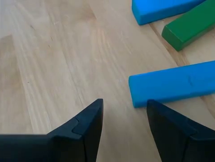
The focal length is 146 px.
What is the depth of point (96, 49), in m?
0.15
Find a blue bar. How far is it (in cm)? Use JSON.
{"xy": [180, 83], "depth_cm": 11.3}
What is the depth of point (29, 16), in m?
0.17
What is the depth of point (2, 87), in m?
0.14
